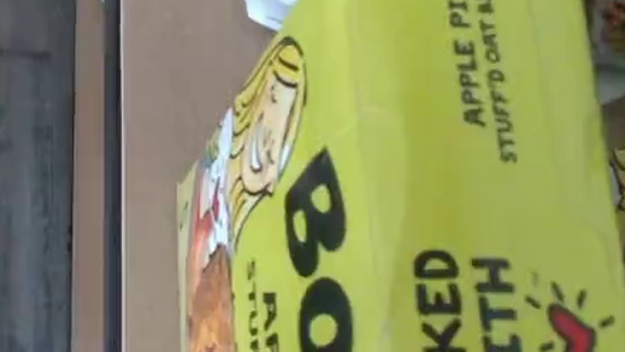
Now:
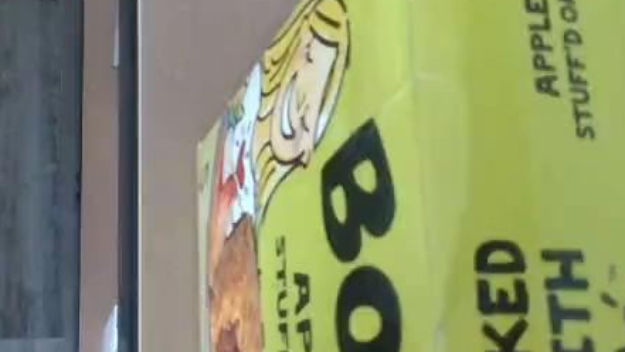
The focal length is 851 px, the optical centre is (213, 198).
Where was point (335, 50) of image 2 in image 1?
[294, 90]
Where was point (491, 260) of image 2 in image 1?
[428, 267]
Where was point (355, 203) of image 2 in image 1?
[313, 224]
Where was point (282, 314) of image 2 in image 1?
[253, 332]
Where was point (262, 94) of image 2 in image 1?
[234, 134]
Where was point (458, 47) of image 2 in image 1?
[397, 84]
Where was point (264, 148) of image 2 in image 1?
[236, 182]
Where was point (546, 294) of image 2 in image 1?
[477, 296]
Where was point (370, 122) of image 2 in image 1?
[324, 150]
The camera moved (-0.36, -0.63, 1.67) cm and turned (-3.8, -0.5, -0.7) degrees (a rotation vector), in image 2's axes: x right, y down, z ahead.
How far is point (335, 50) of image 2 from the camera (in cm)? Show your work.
Match in image 1: (294, 90)
Lens distortion: small
With the camera's turn undone = (294, 90) rotated by (3.8, 0.5, 0.7) degrees = (304, 33)
Parallax in x = 304 - 335 = -31 px
Pixels from centre = 304 - 213 = 91 px
Depth = (focal length * move right - pixels from centre * move ahead) / parallax = (851 * (-0.36) - 91 * 1.67) / (-31) = (-306.36 - 151.97) / (-31) = -458.33 / (-31) = 14.8 cm
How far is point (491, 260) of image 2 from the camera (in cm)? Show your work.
Match in image 1: (428, 267)
Lens distortion: small
With the camera's turn undone = (428, 267) rotated by (3.8, 0.5, 0.7) degrees = (435, 213)
Parallax in x = 435 - 491 = -56 px
Pixels from centre = 435 - 213 = 222 px
Depth = (focal length * move right - pixels from centre * move ahead) / parallax = (851 * (-0.36) - 222 * 1.67) / (-56) = (-306.36 - 370.74) / (-56) = -677.1 / (-56) = 12.1 cm
